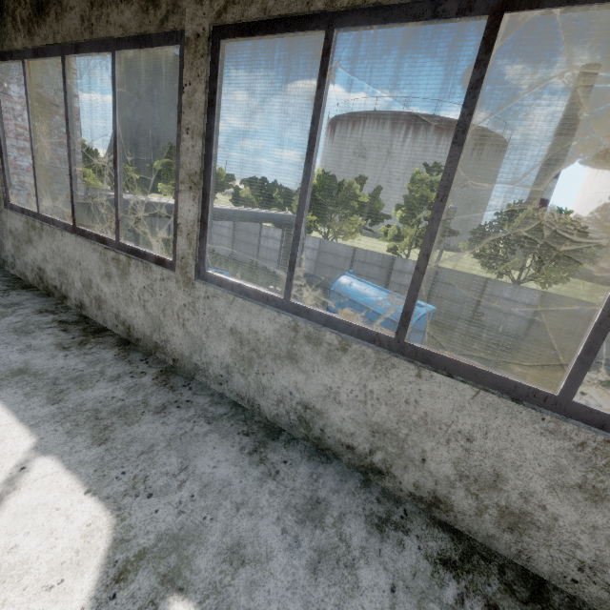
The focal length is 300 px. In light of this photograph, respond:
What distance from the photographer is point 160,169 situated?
32312 millimetres

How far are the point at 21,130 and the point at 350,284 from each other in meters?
13.3

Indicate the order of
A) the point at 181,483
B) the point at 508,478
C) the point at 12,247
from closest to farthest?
the point at 508,478 < the point at 181,483 < the point at 12,247

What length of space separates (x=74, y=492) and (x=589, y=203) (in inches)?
4146

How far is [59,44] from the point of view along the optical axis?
251 centimetres

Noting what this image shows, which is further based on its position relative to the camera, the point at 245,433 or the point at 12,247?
the point at 12,247

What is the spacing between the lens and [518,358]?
16.6 m

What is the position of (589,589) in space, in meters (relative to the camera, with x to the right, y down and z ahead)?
(1.28, 1.28, 1.37)

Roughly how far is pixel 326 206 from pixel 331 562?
26.3 metres

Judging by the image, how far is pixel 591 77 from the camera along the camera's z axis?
5591 centimetres

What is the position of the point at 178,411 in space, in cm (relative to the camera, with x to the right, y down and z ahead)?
(-86, 72, 208)

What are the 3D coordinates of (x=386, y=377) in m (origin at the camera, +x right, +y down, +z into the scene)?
(0.44, 0.39, 1.65)

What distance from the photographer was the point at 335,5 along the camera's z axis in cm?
141

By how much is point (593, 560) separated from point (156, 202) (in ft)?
37.8

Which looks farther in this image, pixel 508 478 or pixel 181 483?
pixel 181 483

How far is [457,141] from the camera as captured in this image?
130 cm

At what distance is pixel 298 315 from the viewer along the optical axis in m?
1.88

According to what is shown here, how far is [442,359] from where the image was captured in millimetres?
1509

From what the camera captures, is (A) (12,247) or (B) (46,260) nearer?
(B) (46,260)

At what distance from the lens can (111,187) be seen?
118ft

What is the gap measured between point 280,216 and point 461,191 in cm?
8038

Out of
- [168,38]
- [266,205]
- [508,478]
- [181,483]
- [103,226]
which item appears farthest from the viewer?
[266,205]

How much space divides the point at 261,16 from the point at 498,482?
2.63 metres
